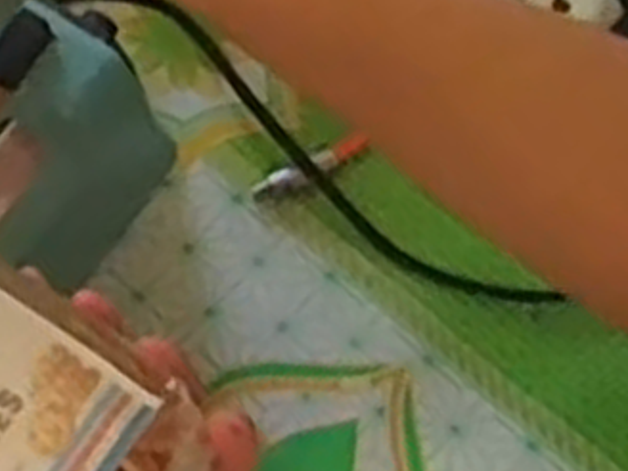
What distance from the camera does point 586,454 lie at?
0.521 m

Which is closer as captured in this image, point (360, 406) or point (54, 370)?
point (54, 370)

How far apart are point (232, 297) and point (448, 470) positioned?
0.095 metres

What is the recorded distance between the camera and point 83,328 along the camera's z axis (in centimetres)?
40.1

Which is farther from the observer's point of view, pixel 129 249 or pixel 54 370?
pixel 129 249

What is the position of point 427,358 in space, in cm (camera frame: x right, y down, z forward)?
(3.9, 4.3, 53.1)

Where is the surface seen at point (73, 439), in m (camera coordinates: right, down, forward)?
(-0.062, 0.052, 0.384)

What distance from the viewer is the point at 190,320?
21.02 inches

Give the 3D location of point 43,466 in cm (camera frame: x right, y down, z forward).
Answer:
(-6.9, 5.9, 38.2)

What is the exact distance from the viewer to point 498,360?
531 millimetres

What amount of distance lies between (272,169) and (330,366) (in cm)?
7.7

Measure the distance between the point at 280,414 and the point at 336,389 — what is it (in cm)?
2.1

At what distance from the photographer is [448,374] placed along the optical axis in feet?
1.739

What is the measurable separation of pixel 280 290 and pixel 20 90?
0.124 meters

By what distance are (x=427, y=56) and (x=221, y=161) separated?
0.193m

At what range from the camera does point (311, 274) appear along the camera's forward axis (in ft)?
1.764

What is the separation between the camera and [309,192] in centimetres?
54.4

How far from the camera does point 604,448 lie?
521 mm

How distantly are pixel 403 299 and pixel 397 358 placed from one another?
21 mm

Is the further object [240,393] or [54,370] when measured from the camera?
[240,393]

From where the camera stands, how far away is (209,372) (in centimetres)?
52.6
